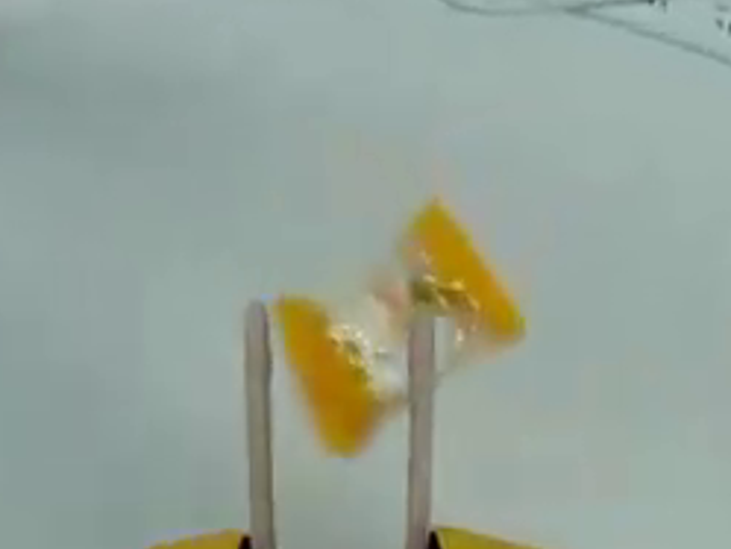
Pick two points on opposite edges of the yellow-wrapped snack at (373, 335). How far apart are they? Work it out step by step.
True span ≈ 7.1 cm
Edge pixels: (300, 386), (484, 259)
Span in pixels = √((484 − 300)² + (386 − 259)²) = 224 px
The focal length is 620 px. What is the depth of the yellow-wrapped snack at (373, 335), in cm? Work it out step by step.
Distance = focal length × true span / span in pixels = 620 × 7.1 / 224 = 19.7 cm
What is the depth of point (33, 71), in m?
0.352
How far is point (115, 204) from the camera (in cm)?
27.1
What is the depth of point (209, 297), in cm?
23.2
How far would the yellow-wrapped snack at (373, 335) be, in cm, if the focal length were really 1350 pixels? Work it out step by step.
Distance = focal length × true span / span in pixels = 1350 × 7.1 / 224 = 42.8 cm
